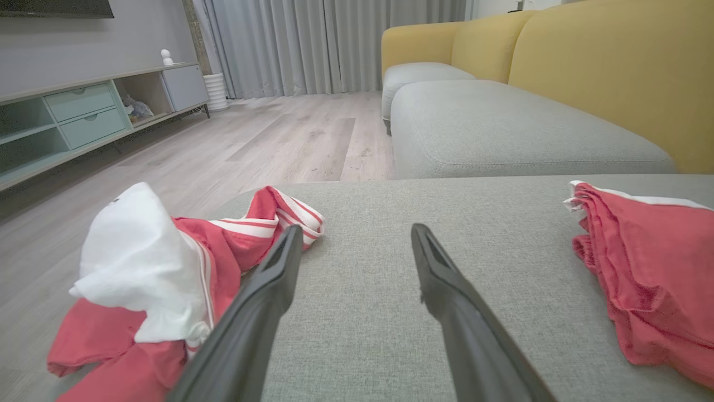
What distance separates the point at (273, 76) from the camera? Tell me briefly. Its depth is about 3.45m.
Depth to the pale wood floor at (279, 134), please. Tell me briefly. Around 2.02m.
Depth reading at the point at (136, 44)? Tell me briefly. It's roughly 2.18m from the lens.
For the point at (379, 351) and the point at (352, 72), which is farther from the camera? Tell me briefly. Farther: the point at (352, 72)
